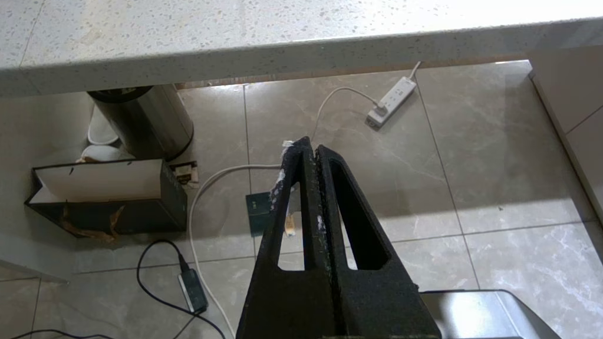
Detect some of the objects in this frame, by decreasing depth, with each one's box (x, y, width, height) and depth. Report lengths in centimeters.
white power strip: [365, 77, 52, 52], 126.7 cm
metal trash can: [87, 84, 106, 76], 107.3 cm
black plastic object: [179, 268, 29, 46], 102.6 cm

